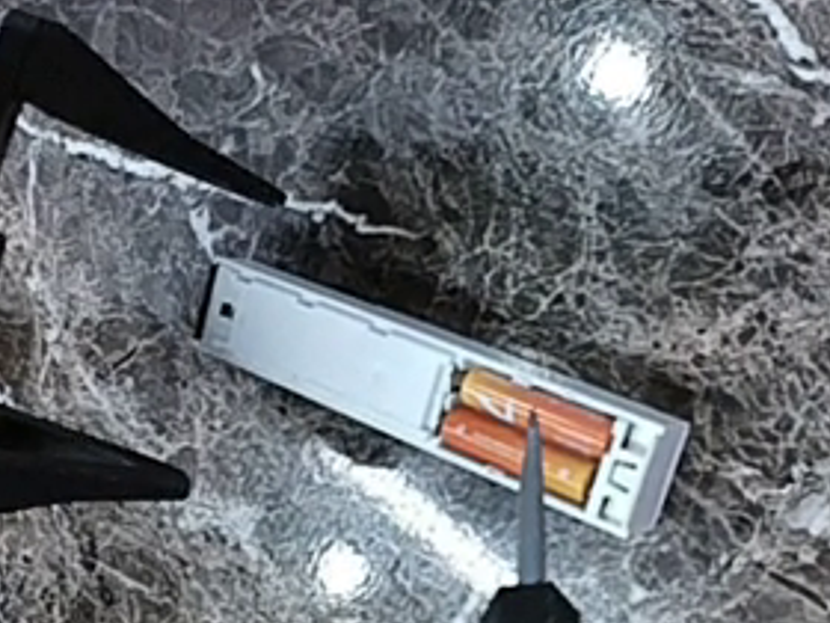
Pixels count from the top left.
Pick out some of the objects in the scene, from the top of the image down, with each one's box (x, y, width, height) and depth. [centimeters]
orange battery: [459, 368, 155, 92], 24.7 cm
orange battery: [442, 406, 157, 98], 26.0 cm

